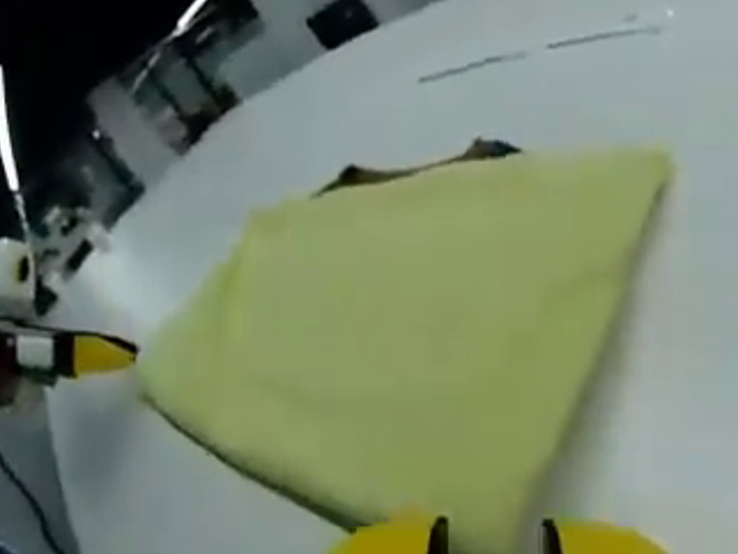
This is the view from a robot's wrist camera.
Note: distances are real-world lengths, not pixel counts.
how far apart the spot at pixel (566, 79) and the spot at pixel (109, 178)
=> About 650.1 centimeters, straight-line.
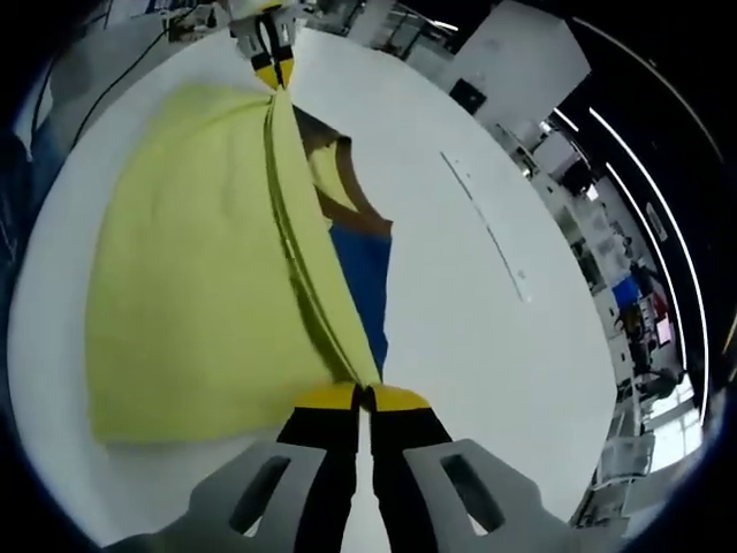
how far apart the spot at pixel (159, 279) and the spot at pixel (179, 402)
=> About 7.4 centimeters, straight-line.
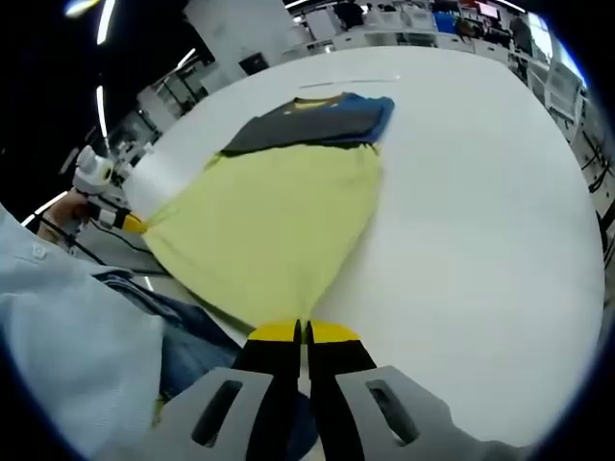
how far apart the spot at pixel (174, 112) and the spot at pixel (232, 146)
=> About 665.8 centimeters, straight-line.
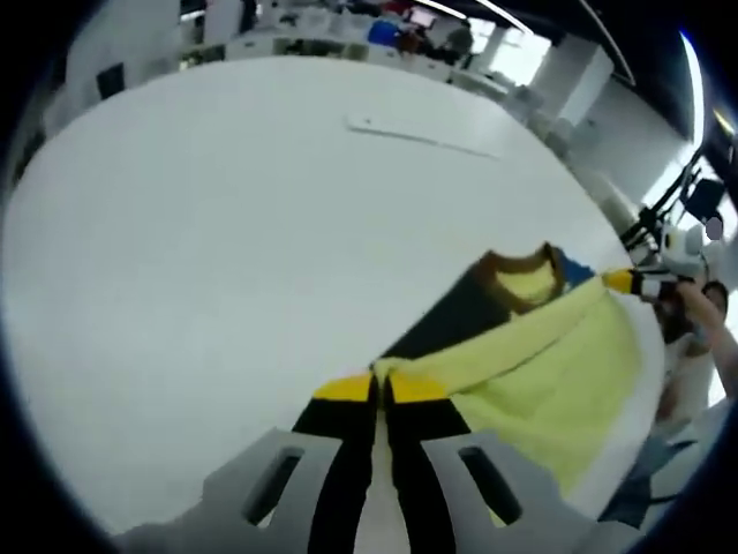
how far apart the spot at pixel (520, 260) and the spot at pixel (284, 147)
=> About 26.7 centimeters, straight-line.
